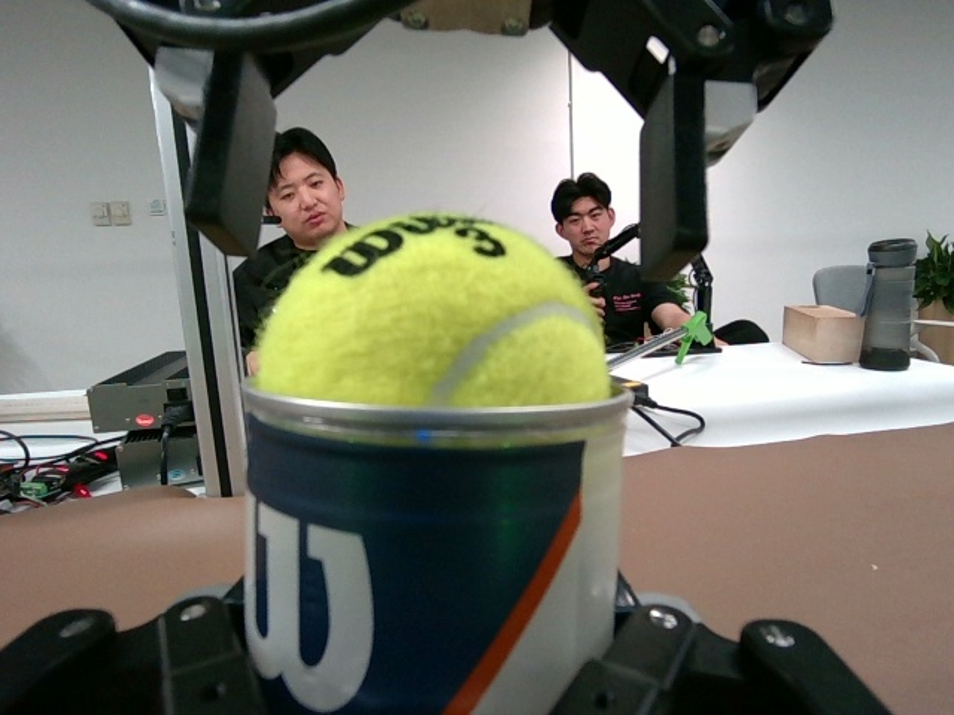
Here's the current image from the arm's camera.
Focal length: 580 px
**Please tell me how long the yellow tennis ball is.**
approx. 5.6 centimeters

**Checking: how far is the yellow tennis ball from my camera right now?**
approx. 8.6 centimeters

